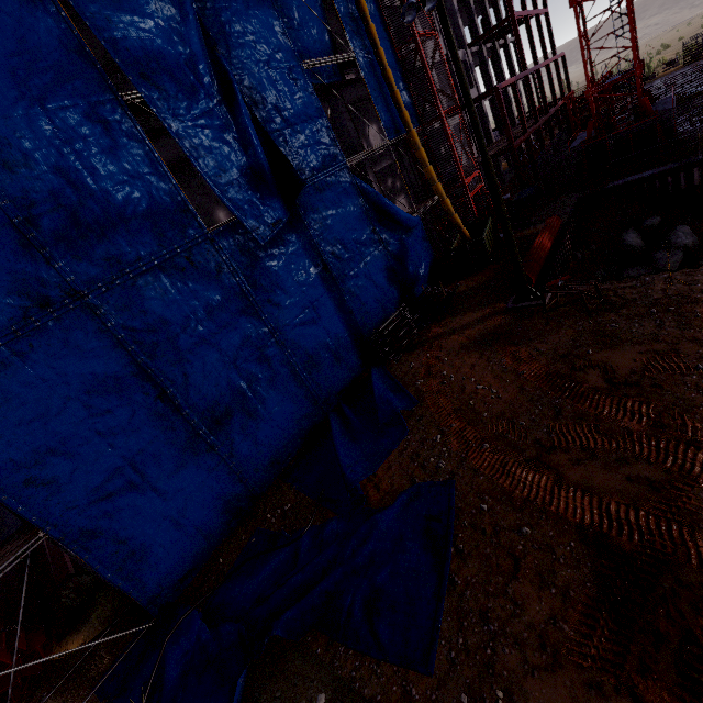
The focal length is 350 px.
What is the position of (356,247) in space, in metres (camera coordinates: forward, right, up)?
(16.12, 0.23, 4.76)

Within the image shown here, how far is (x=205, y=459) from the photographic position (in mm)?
10797

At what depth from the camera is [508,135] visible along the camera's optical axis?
25.4 m

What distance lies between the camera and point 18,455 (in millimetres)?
7875

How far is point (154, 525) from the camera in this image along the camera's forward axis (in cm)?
971

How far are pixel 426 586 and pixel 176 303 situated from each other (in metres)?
9.71

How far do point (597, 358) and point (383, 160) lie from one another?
16.8m

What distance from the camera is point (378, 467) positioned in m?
10.5

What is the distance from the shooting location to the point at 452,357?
13672mm

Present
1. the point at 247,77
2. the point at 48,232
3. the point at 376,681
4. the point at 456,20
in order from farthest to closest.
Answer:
1. the point at 456,20
2. the point at 247,77
3. the point at 48,232
4. the point at 376,681

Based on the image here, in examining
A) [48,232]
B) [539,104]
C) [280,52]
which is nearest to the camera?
[48,232]

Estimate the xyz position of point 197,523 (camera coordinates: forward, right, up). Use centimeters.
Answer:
(1052, -462, -514)

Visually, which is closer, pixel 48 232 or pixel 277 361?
pixel 48 232

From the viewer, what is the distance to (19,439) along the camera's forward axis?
7.90m

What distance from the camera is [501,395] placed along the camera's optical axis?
10.7 m

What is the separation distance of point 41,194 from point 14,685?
43.8 ft

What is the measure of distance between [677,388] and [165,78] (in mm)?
15889

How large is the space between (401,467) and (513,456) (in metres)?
3.04

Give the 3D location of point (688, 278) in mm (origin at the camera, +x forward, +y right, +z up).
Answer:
(11203, 10730, 2328)

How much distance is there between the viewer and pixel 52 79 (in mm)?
8648

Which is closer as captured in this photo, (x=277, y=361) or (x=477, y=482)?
(x=477, y=482)

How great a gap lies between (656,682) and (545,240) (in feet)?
55.2

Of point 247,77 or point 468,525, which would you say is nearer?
point 468,525
